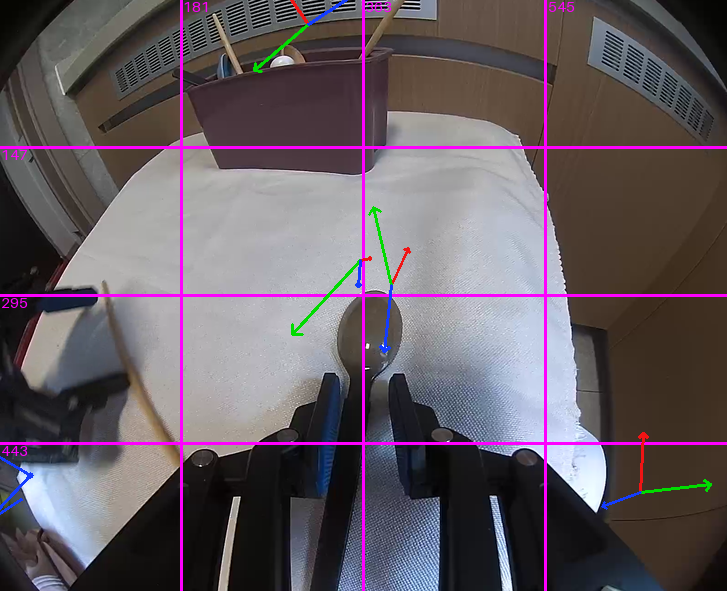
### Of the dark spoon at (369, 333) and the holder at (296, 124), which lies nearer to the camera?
That's the dark spoon.

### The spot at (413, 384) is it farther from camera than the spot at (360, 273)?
no

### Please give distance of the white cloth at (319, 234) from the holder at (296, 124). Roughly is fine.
Somewhere around 98 mm.

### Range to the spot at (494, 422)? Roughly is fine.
Approximately 109 mm.

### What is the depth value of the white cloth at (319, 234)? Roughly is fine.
203 mm from the camera.

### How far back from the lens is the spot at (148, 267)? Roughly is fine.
Roughly 203 mm.

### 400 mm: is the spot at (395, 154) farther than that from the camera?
no

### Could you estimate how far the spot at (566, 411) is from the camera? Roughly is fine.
The camera is 108 mm from the spot at (566, 411).

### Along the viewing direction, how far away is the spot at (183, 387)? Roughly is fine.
138 mm from the camera.

